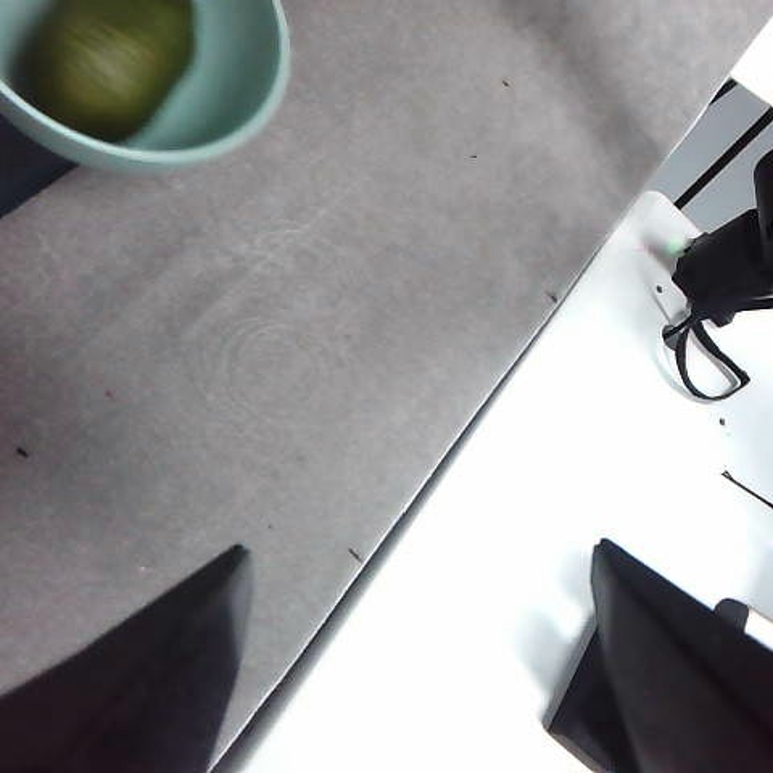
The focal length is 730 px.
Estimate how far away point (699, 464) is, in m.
0.50
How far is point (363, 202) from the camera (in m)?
0.44
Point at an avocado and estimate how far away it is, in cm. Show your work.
Pixel: (110, 60)
Edge pixels: (18, 71), (184, 71)
Size in the image = 184 - 18 = 166 px
Real size ≈ 7.3 cm
Distance = focal length × real size / size in the image = 730 × 7.3 / 166 = 32.1 cm
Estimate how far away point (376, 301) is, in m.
0.42
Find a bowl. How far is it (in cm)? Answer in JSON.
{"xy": [211, 103], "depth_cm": 35.8}
